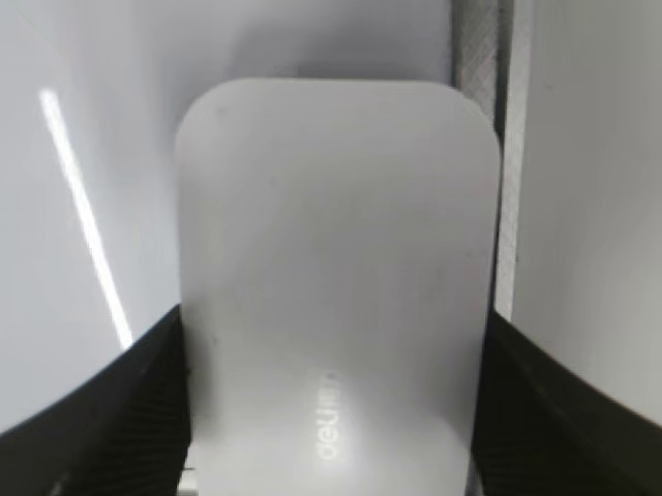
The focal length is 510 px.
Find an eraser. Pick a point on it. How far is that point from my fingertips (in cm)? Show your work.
Where the fingertips would meet: at (328, 335), depth ≈ 12.1 cm
Eraser: at (331, 238), depth ≈ 9.7 cm
Forward = object depth - fingertip depth = 9.7 - 12.1 = -2.4 cm
Right of the fingertips ≈ 0.1 cm
Down from the fingertips ≈ -2.4 cm
Distance = √(forward² + right² + down²) = √((-2.4)² + 0.1² + (-2.4)²) = 3.4 cm
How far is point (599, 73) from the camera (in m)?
0.140
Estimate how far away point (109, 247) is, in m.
0.172
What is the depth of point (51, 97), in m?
0.152
